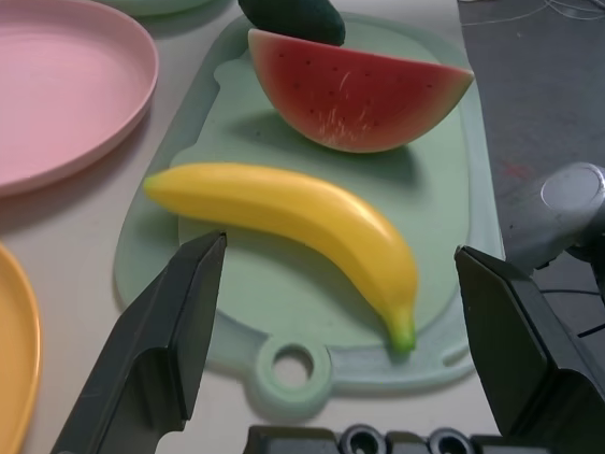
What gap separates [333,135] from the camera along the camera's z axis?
0.284 metres

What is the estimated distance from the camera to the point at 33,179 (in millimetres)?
243

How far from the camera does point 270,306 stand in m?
0.229

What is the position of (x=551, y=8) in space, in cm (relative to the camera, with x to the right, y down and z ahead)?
(120.4, -105.7, 203.1)

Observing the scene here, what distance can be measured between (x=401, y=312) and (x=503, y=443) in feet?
0.516

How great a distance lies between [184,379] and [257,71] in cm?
23.6

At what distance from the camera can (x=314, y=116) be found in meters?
0.282

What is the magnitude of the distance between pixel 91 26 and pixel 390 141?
25.7cm

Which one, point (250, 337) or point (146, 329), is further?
point (250, 337)

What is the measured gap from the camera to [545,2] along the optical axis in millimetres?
2057

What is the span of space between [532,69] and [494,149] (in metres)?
0.544

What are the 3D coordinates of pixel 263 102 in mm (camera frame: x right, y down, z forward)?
(-29, -94, 320)

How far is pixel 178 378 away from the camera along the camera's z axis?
8.4cm

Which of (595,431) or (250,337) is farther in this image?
(250,337)

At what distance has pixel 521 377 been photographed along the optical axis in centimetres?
8.8

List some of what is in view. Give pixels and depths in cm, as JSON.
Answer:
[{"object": "banana", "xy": [296, 213], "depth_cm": 23.4}]

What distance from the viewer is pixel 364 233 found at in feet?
0.746

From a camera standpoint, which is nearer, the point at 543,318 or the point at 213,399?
the point at 543,318
